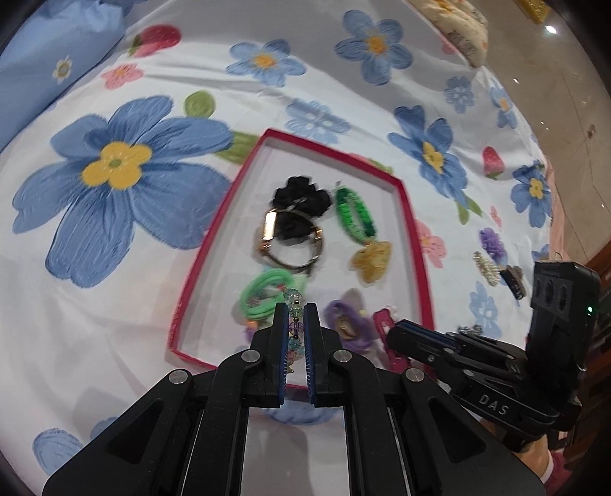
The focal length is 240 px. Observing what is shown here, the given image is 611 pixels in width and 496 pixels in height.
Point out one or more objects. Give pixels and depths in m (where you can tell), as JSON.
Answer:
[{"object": "pink hair clip", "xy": [382, 320], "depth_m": 0.167}, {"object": "dark clip", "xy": [515, 282]}, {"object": "purple flower clip", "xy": [490, 240], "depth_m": 0.379}, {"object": "beaded bracelet", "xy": [294, 324]}, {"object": "black scrunchie", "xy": [301, 194], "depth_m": 0.247}, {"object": "gold watch", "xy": [290, 244], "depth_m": 0.224}]

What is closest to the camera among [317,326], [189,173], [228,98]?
[317,326]

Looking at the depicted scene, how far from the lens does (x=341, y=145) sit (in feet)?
1.157

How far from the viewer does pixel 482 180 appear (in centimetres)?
52.5

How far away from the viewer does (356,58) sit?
1.115 ft

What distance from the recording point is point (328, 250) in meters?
0.235

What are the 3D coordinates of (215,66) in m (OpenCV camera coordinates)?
(-0.138, -0.322, 0.302)

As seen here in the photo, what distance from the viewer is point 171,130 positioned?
0.236m

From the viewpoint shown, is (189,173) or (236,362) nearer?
(236,362)

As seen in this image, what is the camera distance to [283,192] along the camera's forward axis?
0.767ft

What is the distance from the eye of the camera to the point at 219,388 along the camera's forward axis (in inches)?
2.41

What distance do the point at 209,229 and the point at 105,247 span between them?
95 mm

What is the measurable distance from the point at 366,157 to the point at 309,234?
8.40 inches

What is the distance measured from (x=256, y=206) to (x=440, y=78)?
21.79 inches

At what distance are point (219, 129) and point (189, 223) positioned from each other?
156 millimetres

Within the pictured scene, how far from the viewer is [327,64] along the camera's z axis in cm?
35.3

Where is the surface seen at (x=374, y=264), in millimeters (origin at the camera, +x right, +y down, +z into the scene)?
(76, 13, 215)

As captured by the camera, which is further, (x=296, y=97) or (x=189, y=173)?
(x=296, y=97)
